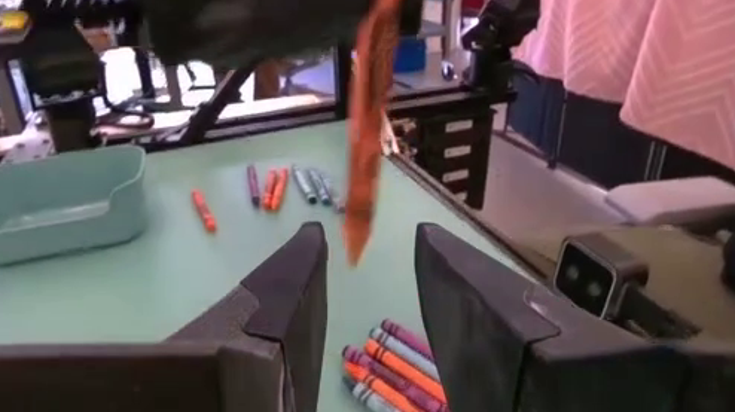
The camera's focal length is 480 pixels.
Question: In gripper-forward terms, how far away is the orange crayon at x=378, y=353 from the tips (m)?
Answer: 0.145 meters

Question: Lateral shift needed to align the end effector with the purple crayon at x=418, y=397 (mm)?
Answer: 42 millimeters right

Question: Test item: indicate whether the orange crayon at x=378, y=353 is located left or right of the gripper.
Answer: Right

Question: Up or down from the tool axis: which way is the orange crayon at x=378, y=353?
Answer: Down

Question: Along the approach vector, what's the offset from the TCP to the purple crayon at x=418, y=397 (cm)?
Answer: 11.4 centimeters

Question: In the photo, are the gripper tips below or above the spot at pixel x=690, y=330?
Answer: Above

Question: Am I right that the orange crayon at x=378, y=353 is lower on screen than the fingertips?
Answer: Yes

